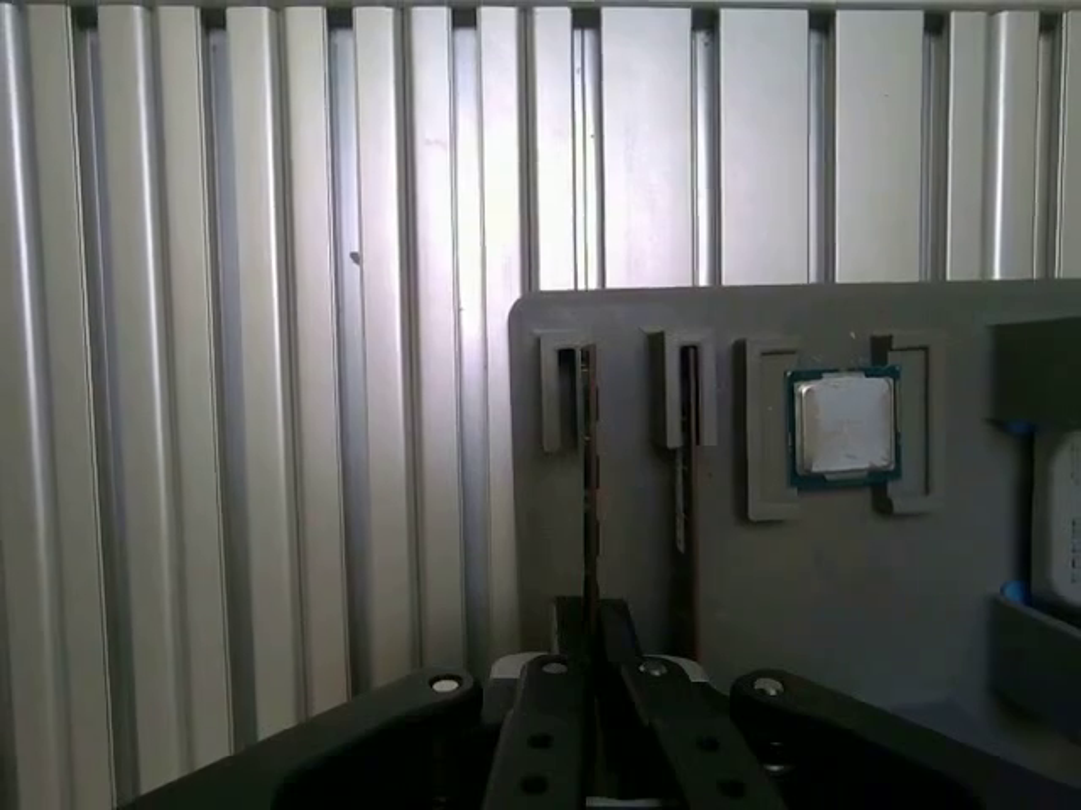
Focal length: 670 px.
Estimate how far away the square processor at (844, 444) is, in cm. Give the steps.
Real span ≈ 3.6 cm
Edge pixels: (843, 370), (845, 485)
Span in the image = sqrt((845 - 843)^2 + (485 - 370)^2) = 115 px
Distance = focal length * real span / span in the image = 670 * 3.6 / 115 = 21.0 cm
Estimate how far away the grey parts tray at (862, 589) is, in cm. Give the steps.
Real span ≈ 17.2 cm
Edge pixels: (517, 532), (1027, 532)
Span in the image = 1027 - 517 = 510 px
Distance = focal length * real span / span in the image = 670 * 17.2 / 510 = 22.6 cm
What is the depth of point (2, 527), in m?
0.216
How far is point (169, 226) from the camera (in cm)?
21.3
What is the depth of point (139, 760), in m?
0.222
